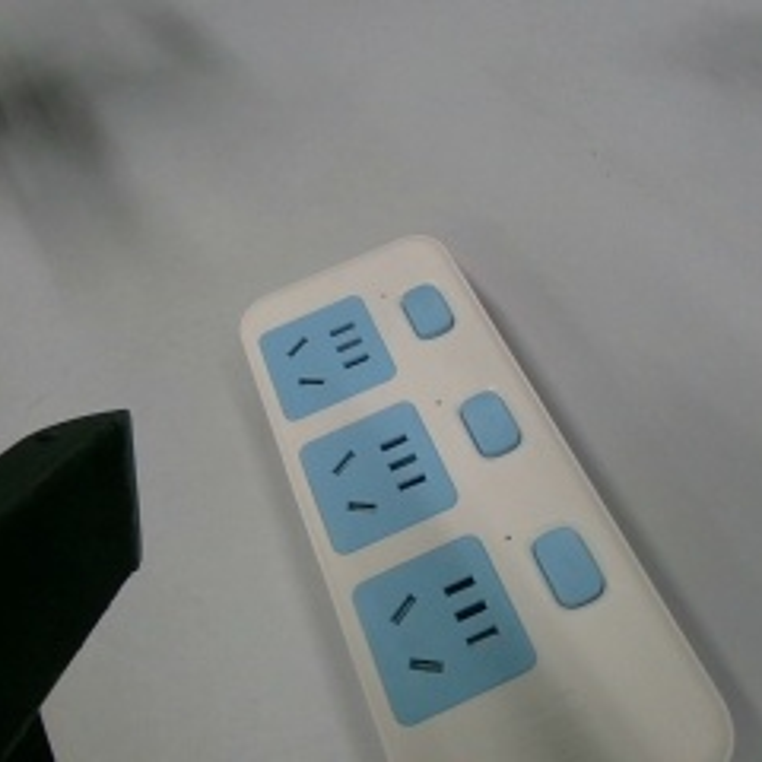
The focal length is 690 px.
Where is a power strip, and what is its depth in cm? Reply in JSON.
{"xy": [525, 658], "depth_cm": 15.3}
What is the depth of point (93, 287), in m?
0.278
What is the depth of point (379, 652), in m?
0.159
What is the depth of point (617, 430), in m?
0.207
